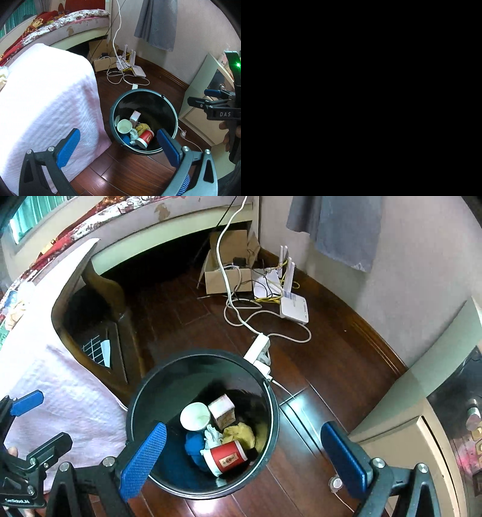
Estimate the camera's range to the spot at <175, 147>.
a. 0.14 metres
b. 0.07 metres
b
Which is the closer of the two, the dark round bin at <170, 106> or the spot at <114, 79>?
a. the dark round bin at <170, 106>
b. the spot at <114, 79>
a
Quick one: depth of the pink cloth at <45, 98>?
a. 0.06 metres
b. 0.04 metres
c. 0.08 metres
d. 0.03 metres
c
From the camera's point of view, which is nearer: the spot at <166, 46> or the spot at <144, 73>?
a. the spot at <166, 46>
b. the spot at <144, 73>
a
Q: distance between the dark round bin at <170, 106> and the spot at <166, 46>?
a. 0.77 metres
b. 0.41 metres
b
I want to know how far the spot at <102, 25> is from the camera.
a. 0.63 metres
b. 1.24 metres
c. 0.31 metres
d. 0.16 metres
a
